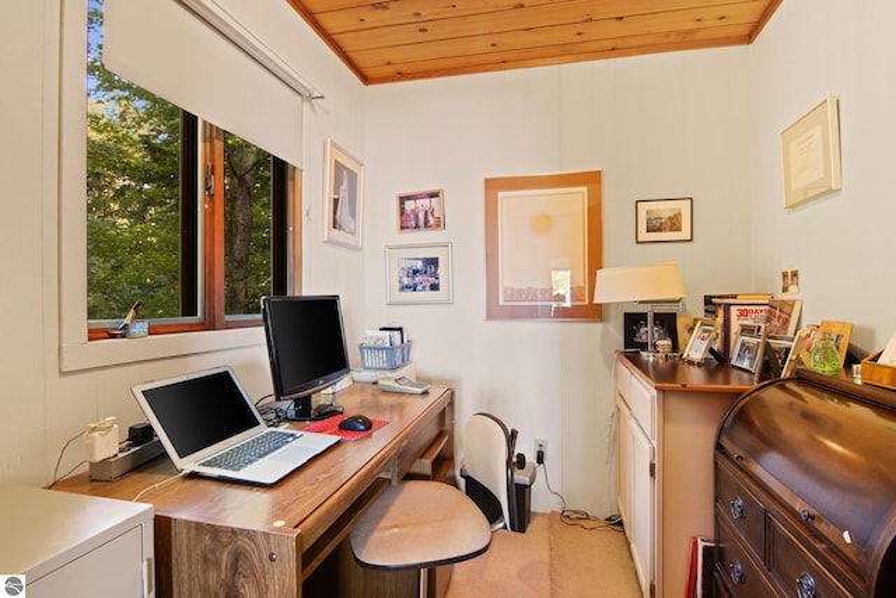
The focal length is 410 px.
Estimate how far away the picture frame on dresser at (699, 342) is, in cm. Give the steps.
Edges: (710, 321), (692, 363)
Actual span ≈ 20.8 cm
Span in pixels = √((710 − 692)² + (363 − 321)²) = 46 px
Depth = focal length × actual span ÷ span in pixels = 410 × 20.8 ÷ 46 = 185.4 cm
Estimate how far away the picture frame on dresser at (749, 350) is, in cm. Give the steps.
Edges: (754, 323), (746, 371)
Actual span ≈ 19.2 cm
Span in pixels = √((754 − 746)² + (371 − 323)²) = 49 px
Depth = focal length × actual span ÷ span in pixels = 410 × 19.2 ÷ 49 = 160.7 cm
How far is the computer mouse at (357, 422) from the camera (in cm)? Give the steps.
Edges: (338, 424), (373, 424)
Actual span ≈ 11.7 cm
Span in pixels = 373 − 338 = 35 px
Depth = focal length × actual span ÷ span in pixels = 410 × 11.7 ÷ 35 = 137.1 cm
